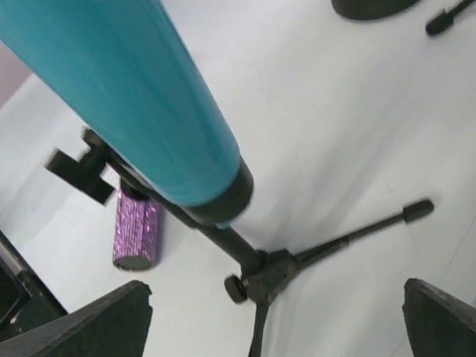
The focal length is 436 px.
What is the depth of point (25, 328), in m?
0.419
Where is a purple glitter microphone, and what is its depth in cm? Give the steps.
Position in the image: (138, 232)
Edge pixels: (115, 224), (161, 227)
Span in the image = √((161 - 115)² + (227 - 224)²) = 46 px
Physical span ≈ 4.0 cm
Distance = focal length × physical span / span in the image = 436 × 4.0 / 46 = 37.9 cm
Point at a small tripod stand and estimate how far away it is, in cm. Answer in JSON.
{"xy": [265, 272], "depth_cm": 29.4}
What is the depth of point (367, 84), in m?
0.384
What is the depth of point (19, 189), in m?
0.535
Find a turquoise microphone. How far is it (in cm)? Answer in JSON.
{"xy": [129, 86], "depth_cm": 9.8}
